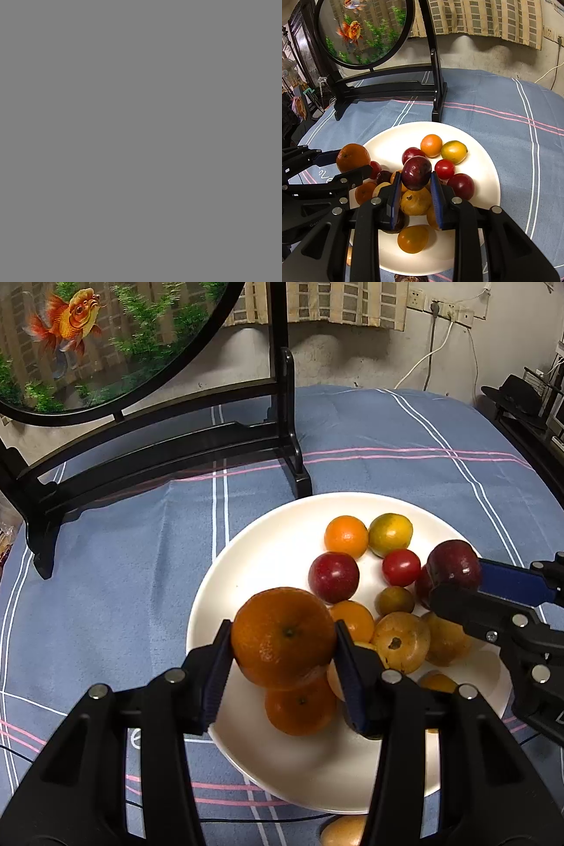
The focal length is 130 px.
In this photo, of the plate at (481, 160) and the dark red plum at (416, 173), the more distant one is the plate.
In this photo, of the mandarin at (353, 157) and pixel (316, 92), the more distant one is pixel (316, 92).
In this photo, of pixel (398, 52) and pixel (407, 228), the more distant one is pixel (398, 52).
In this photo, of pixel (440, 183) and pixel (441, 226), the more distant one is pixel (440, 183).
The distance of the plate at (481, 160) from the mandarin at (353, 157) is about 17.8 cm.
